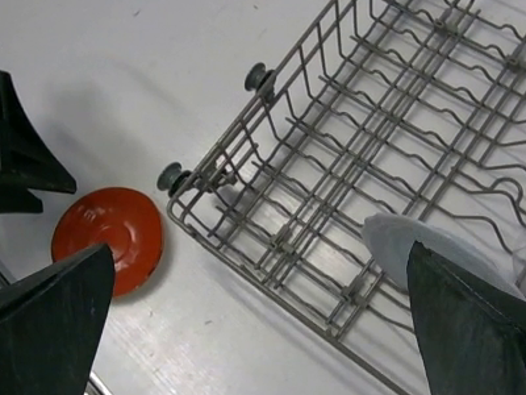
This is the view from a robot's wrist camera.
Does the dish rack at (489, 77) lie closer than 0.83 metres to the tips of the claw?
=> Yes.
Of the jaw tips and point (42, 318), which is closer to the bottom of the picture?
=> Point (42, 318).
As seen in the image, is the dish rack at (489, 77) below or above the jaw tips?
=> Above.
